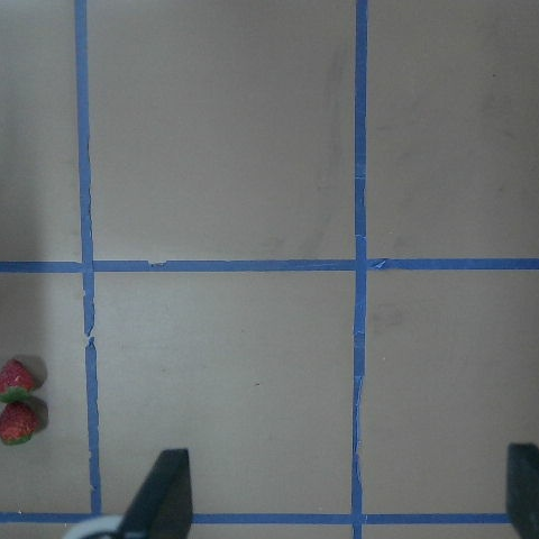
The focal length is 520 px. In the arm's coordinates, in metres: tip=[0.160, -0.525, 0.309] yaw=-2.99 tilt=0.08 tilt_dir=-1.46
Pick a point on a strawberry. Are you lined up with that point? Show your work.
Strawberry: pixel (14, 384)
Going straight down, the gripper lands at: (322, 327)
Error right in the picture ~ -0.267 m
Error up in the picture ~ -0.041 m
Picture right, in the arm's axes = (cos(yaw), sin(yaw)) = (cos(-2.99), sin(-2.99)) = (-0.989, -0.151)
Picture up, in the arm's axes = (-sin(yaw), cos(yaw)) = (0.151, -0.989)
Move = error right * picture right + error up * picture up = -0.267 * (-0.989, -0.151) + (-0.041) * (0.151, -0.989) = (0.258, 0.081) m
Goal = tip + move = (0.160, -0.525) + (0.258, 0.081) = (0.418, -0.444) m
Distance to move = sqrt(0.258**2 + 0.081**2) = 0.270 m
Lined up (within 0.02 m)? 0.270 >= 0.02, so no
